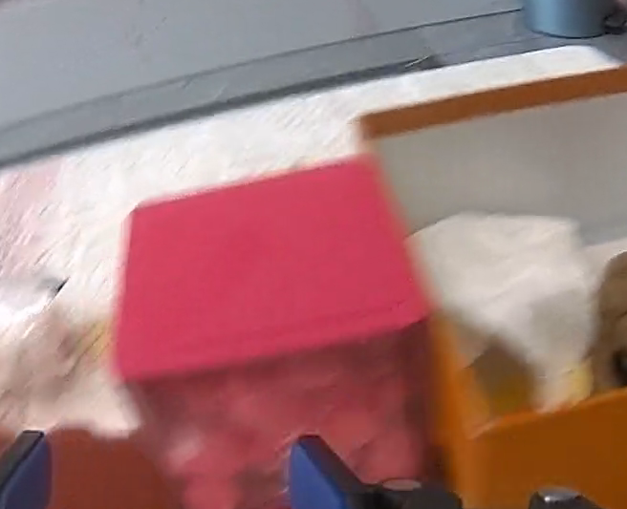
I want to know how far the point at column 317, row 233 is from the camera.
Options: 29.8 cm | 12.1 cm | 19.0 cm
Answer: 29.8 cm
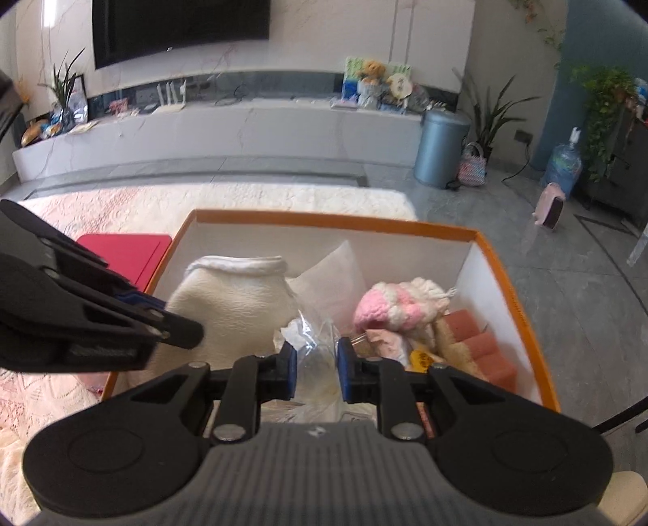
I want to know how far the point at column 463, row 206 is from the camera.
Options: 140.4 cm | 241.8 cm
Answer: 140.4 cm
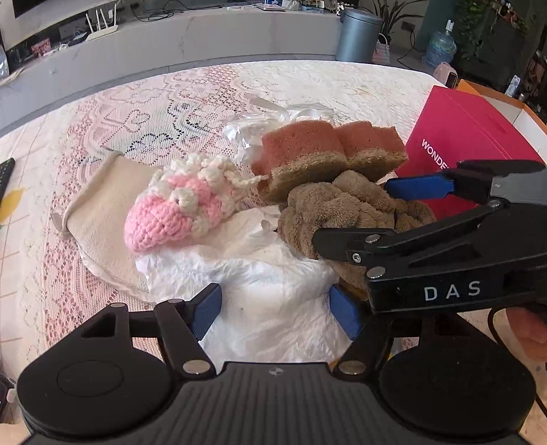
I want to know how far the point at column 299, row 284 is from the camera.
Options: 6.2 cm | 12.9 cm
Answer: 12.9 cm
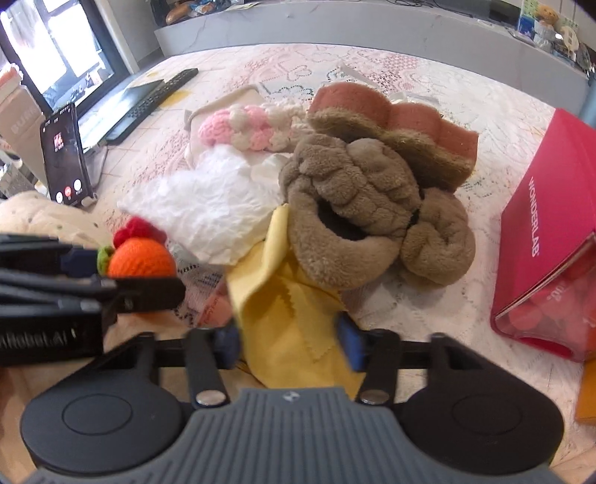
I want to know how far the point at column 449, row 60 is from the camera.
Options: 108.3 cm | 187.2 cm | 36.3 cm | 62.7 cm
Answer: 108.3 cm
